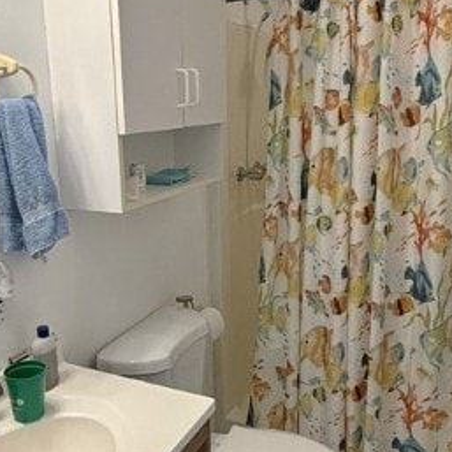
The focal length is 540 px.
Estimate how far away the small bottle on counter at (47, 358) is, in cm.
133.0
